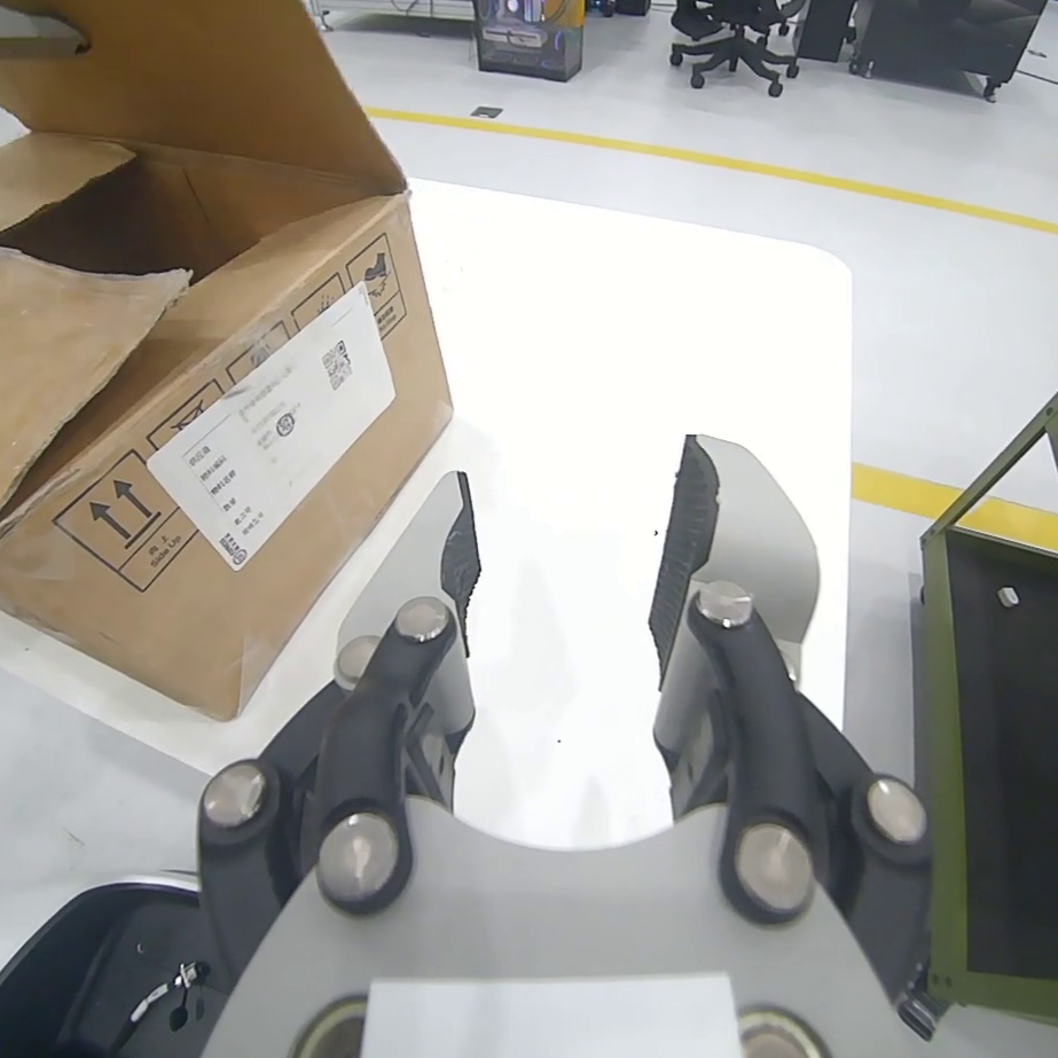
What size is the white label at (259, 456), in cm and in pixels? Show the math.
Actual size ≈ 12.4 cm
Endpoints: (189, 517), (384, 351)
Size in the image = sqrt((384 - 189)^2 + (517 - 351)^2) = 256 px
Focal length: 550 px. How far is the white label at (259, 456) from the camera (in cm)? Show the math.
Depth = focal length * actual size / size in the image = 550 * 12.4 / 256 = 26.6 cm
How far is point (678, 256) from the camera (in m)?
0.535
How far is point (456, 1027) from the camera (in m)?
0.044
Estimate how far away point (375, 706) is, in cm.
7.3
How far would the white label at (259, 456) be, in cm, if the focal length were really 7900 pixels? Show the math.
Depth = focal length * actual size / size in the image = 7900 * 12.4 / 256 = 382.7 cm
